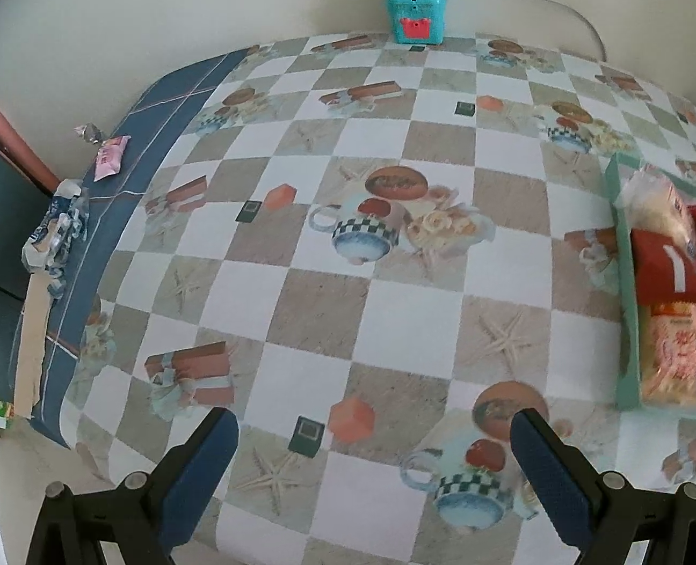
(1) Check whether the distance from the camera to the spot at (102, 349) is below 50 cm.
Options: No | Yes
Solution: Yes
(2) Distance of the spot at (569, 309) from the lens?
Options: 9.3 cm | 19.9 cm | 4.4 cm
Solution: 19.9 cm
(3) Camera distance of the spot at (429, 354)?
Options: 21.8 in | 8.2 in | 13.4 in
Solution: 8.2 in
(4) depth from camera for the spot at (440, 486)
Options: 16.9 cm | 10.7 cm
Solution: 16.9 cm
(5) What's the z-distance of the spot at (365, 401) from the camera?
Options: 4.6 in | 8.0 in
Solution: 8.0 in
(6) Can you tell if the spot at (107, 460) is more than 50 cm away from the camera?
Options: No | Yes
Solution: No
